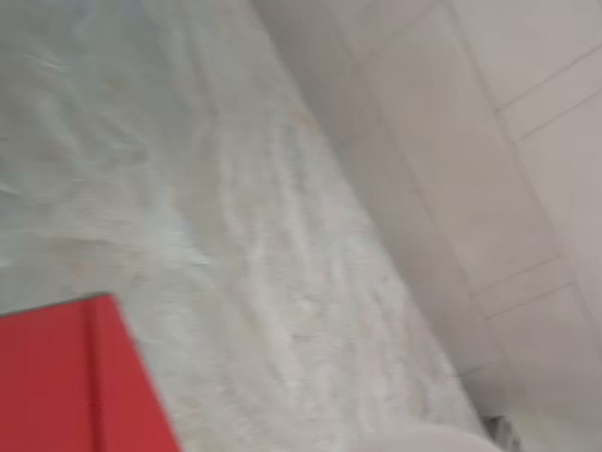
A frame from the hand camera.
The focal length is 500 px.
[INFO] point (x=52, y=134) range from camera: 335 mm
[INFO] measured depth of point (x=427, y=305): 667 mm
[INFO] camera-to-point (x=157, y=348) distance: 316 mm
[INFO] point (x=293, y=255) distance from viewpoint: 446 mm
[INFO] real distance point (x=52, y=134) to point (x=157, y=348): 128 mm
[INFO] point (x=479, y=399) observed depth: 668 mm
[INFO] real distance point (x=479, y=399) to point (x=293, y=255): 405 mm
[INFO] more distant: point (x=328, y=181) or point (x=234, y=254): point (x=328, y=181)
